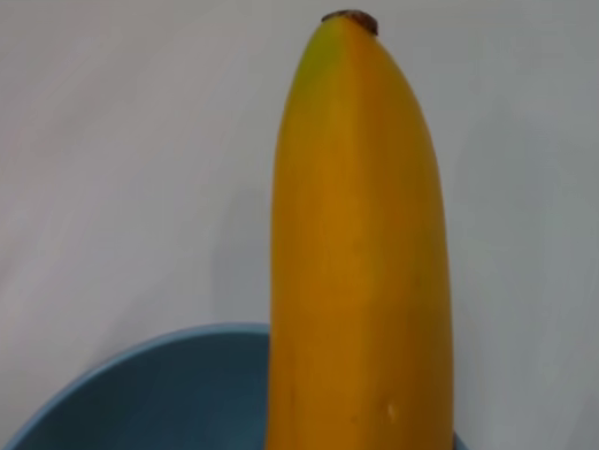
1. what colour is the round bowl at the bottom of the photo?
the bowl is blue.
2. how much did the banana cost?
i can't tell what the banana cost from a photo.
3. Give the depth of point <39, 111> relative to the camera. I need it in meters. Answer in JSON.
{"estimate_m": 0.347}
4. Distance to point <191, 254> exceeds distance to point <588, 254> by how much in meters? Answer in JSON.
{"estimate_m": 0.040}
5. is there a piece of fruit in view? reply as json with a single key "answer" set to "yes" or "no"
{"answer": "yes"}
6. What's the z-distance of the white table at <92, 136> from the camera in meters? Answer in JSON.
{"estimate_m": 0.331}
